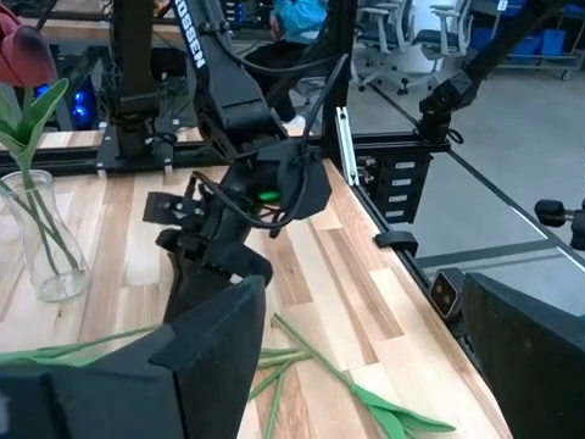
By how much does the camera's distance to point (407, 53) exceed its distance to point (503, 206)?
(a) 2.83 metres
(b) 1.51 metres
Answer: (b) 1.51 metres
Is point (555, 381) nearer to the camera than point (518, 273), or the other way round?
(a) point (555, 381)
(b) point (518, 273)
Answer: (a) point (555, 381)
Identify whichever of point (430, 171) and point (538, 348) lies farther from the camera.
(a) point (538, 348)
(b) point (430, 171)
Answer: (b) point (430, 171)
how about point (122, 138), is it farther than 0.3 metres from the camera
(a) No
(b) Yes
Answer: (b) Yes
Between point (503, 206) and point (122, 138), what's the distance?
(a) 7.67 metres
(b) 2.35 metres
(c) 4.24 metres
(d) 1.30 metres
Answer: (b) 2.35 metres
